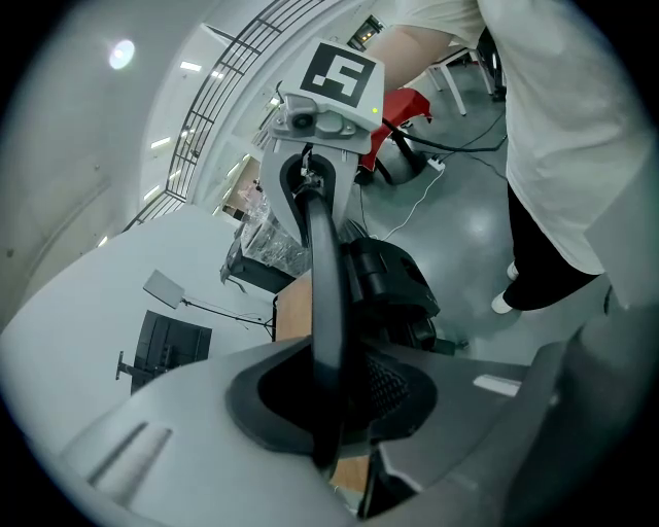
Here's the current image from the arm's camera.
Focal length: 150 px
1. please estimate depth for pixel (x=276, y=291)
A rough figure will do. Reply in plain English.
About 1.9 m from the camera.
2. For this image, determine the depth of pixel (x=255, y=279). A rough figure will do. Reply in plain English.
1.7 m.
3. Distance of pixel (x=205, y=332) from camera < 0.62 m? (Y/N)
N
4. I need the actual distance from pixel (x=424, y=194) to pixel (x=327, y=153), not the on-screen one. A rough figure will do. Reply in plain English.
It's about 1.5 m.
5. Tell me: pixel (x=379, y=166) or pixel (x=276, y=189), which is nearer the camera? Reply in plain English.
Pixel (x=276, y=189) is closer.
